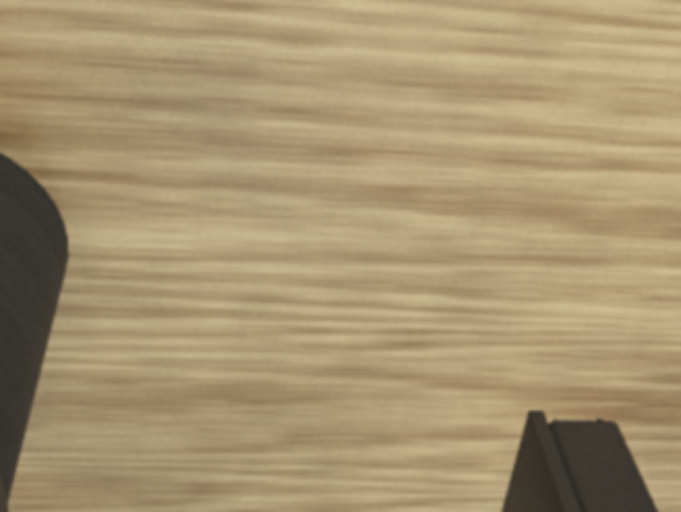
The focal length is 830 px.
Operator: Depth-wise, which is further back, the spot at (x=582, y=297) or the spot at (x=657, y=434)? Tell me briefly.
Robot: The spot at (x=657, y=434).
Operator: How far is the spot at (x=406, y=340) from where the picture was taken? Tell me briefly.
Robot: Close to 257 millimetres.
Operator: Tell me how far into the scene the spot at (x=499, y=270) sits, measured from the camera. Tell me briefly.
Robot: 245 millimetres, roughly.
